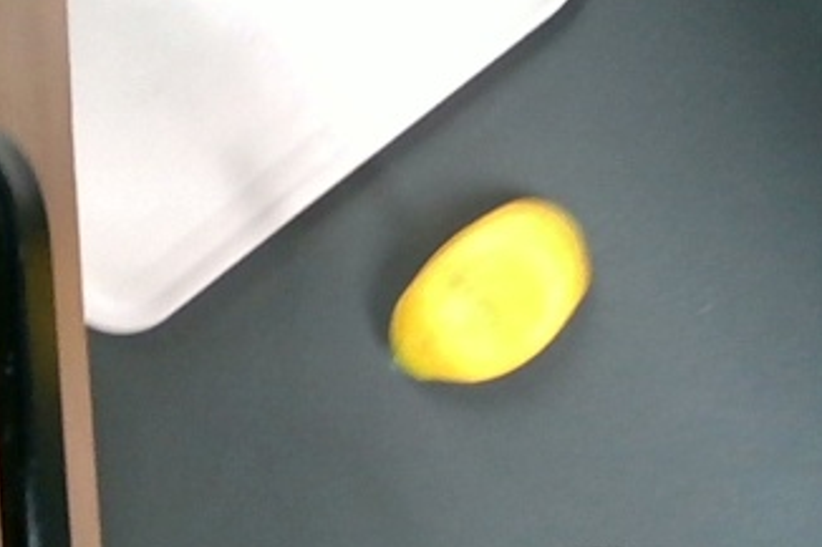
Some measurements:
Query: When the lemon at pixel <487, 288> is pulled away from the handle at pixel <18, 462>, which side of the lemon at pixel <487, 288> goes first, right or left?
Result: right
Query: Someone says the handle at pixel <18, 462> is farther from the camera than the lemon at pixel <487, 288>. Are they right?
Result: no
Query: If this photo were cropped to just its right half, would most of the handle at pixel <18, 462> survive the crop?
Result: no
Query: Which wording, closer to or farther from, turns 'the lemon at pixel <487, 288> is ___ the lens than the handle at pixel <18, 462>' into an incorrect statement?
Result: closer to
